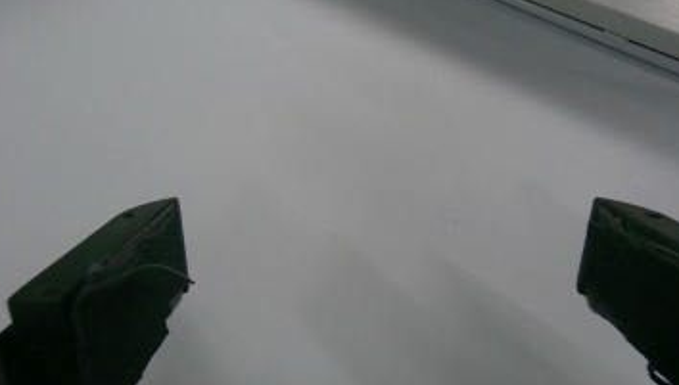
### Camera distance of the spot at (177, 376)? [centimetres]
12.4 cm or so.

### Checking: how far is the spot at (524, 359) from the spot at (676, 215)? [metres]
I'd say 0.073 m.

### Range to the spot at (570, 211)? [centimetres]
Its depth is about 14.0 cm.

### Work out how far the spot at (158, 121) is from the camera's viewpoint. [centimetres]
It's about 17.3 cm away.

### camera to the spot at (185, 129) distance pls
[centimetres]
Roughly 17.0 cm from the viewpoint.

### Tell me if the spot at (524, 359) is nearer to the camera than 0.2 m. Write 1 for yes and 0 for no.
1

